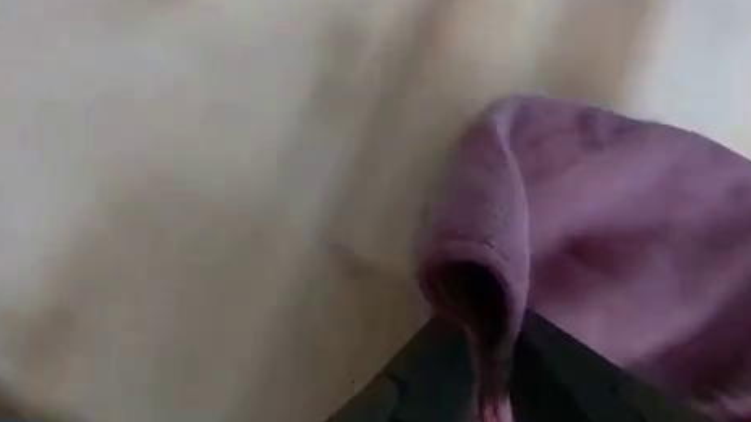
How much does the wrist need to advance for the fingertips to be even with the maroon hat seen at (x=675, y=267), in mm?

Approx. 66 millimeters

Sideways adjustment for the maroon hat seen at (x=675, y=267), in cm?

Right: 6.9 centimeters

